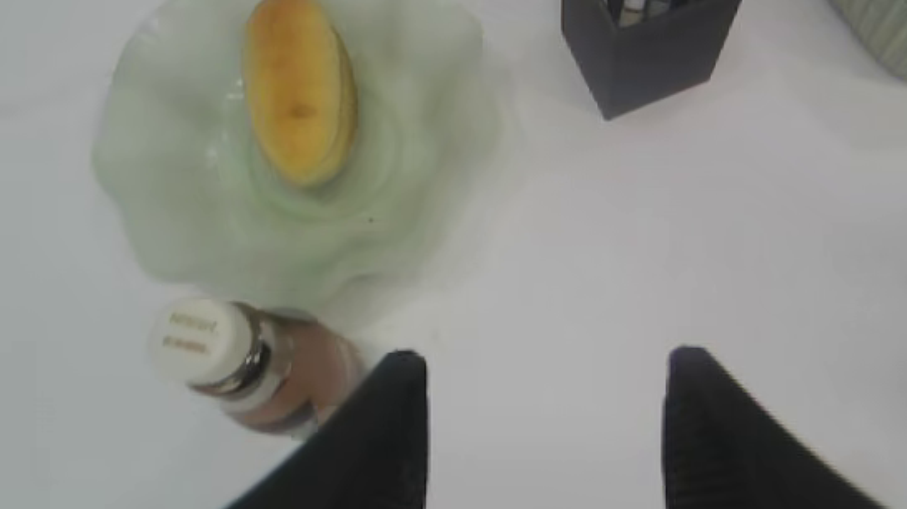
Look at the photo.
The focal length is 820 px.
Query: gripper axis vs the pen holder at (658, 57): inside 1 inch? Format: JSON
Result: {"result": false}
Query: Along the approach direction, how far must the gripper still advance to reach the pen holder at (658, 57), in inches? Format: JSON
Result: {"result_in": 13.3}
